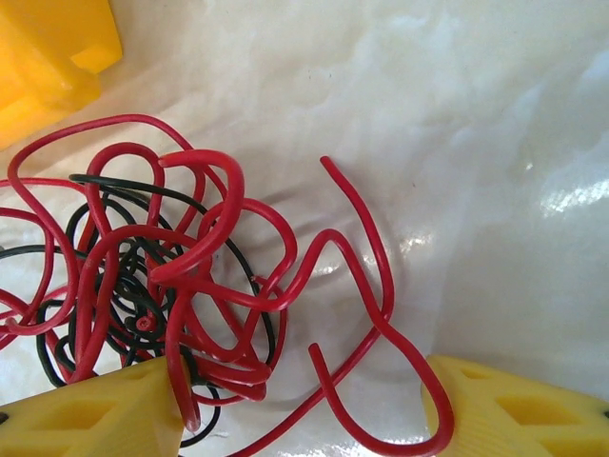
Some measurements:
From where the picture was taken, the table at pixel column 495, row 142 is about 87 mm away.
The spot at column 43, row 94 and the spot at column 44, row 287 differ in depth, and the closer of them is the spot at column 43, row 94.
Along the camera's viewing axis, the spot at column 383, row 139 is 97 mm out.
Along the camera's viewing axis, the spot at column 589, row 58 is 80 mm out.
